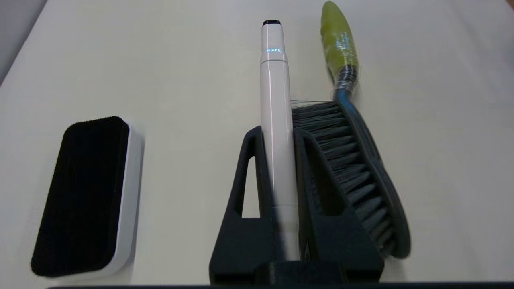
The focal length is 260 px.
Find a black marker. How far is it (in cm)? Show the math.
Location: (275, 112)
Opposite edges: (264, 141), (293, 139)
Span in the image = √((293 - 264)² + (141 - 139)²) = 29 px
Actual span ≈ 1.3 cm
Depth = focal length × actual span / span in the image = 260 × 1.3 / 29 = 11.7 cm
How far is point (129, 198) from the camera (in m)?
0.211
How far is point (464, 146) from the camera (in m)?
0.205
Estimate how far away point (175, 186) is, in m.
0.226
